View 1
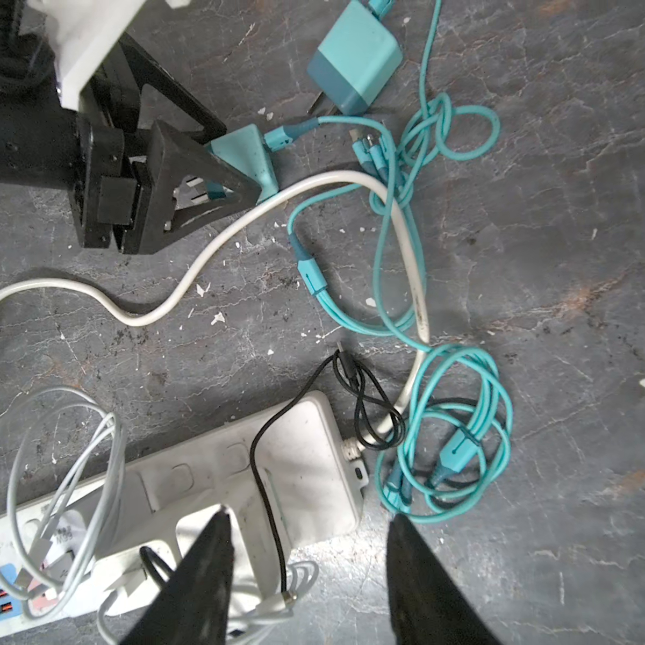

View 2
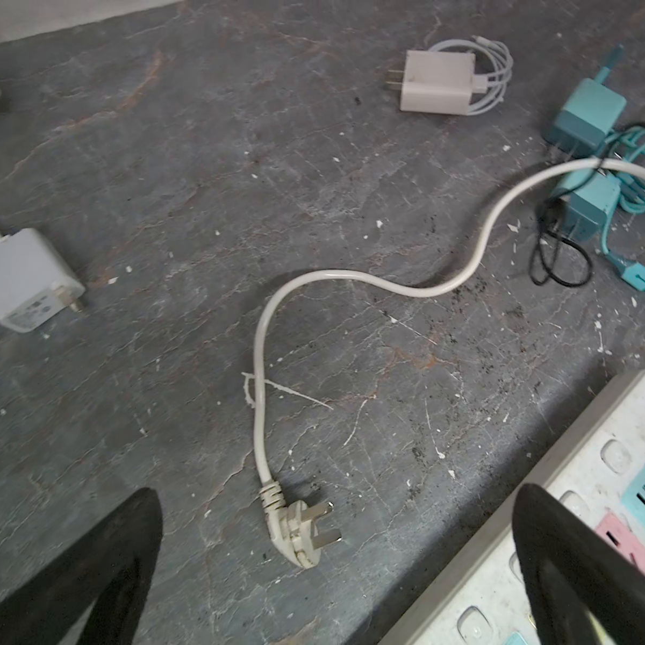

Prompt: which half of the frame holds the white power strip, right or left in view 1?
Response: left

